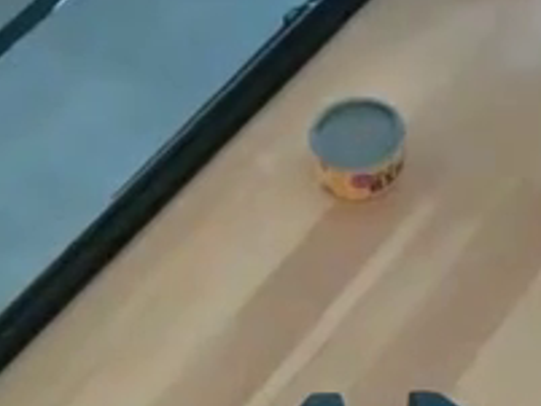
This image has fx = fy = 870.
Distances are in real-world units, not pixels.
how far away is pixel (464, 356) from pixel (130, 254)
Answer:
Roughly 23.7 centimeters.
how far away is pixel (90, 205) from pixel (429, 189)
Answer:
Roughly 126.9 centimeters.
how far away is pixel (415, 332) from pixel (496, 307)
Answer:
Roughly 5.3 centimeters.
Guess how far pixel (130, 254) is from the lens.
Answer:
I'd estimate 60.5 centimeters.
what depth is pixel (429, 189) at
Answer:
It's roughly 59.8 centimeters from the lens.
Is pixel (90, 205) farther from the camera than pixel (415, 332), or is it the other way around?
Answer:
The more distant is pixel (90, 205).
